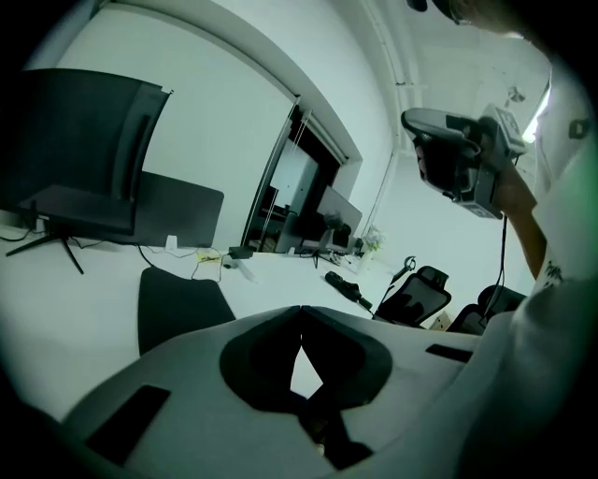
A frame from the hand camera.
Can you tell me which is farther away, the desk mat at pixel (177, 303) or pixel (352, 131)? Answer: pixel (352, 131)
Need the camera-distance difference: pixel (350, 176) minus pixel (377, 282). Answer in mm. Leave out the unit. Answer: 304
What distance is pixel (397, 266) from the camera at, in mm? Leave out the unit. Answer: 2180
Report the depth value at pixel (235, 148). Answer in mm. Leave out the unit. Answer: 633
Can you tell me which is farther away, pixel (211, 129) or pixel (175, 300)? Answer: pixel (211, 129)
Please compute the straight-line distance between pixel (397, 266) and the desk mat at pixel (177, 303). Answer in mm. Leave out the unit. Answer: 2818
